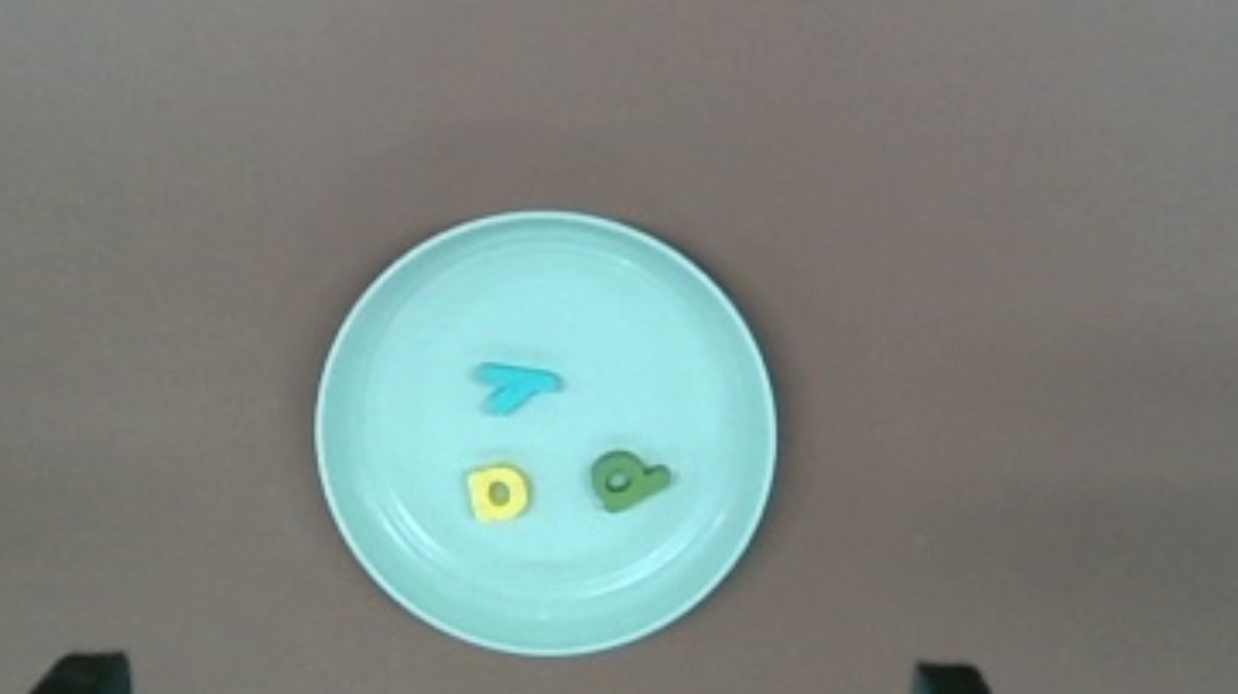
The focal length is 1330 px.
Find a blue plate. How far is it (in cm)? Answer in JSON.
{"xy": [548, 435], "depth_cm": 59.1}
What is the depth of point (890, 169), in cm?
57.4
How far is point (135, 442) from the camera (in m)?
0.60
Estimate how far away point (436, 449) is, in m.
0.59
